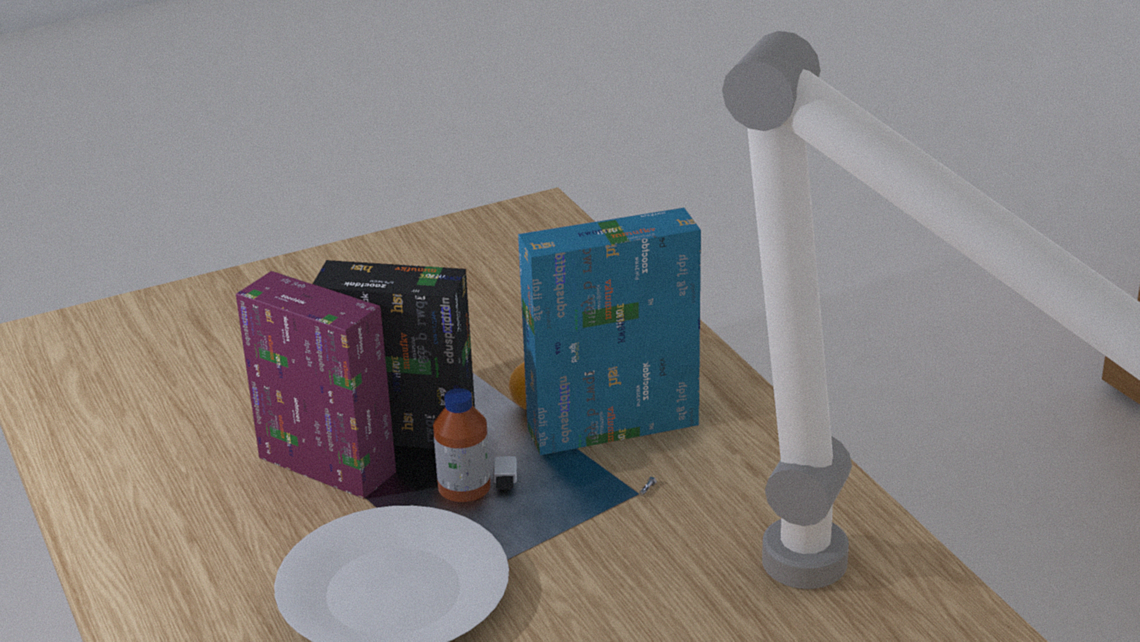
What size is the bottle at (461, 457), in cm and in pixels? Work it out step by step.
Physical span ~ 13.3 cm
Edge pixels: (457, 388), (465, 501)
Span in the image = sqrt((465 - 457)**2 + (501 - 388)**2) = 113 px
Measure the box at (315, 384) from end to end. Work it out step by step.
Physical span ~ 23.7 cm
Edge pixels: (306, 282), (325, 483)
Span in the image = sqrt((325 - 306)**2 + (483 - 282)**2) = 202 px
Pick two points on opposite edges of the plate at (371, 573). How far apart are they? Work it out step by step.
Physical span ~ 24.4 cm
Edge pixels: (277, 573), (507, 573)
Span in the image = 507 - 277 = 230 px
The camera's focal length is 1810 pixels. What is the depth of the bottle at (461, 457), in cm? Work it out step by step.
Depth = focal length * physical span / span in the image = 1810 * 13.3 / 113 = 213.0 cm
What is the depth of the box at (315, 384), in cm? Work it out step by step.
Depth = focal length * physical span / span in the image = 1810 * 23.7 / 202 = 212.4 cm
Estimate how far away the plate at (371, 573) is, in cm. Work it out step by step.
Depth = focal length * physical span / span in the image = 1810 * 24.4 / 230 = 192.0 cm
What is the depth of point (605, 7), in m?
5.078
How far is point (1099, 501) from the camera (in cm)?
308.1
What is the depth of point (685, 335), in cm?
209.2
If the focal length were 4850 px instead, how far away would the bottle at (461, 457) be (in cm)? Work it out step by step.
Depth = focal length * physical span / span in the image = 4850 * 13.3 / 113 = 570.8 cm
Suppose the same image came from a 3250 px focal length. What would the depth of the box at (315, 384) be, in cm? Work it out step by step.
Depth = focal length * physical span / span in the image = 3250 * 23.7 / 202 = 381.3 cm
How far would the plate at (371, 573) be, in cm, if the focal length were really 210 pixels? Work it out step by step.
Depth = focal length * physical span / span in the image = 210 * 24.4 / 230 = 22.3 cm
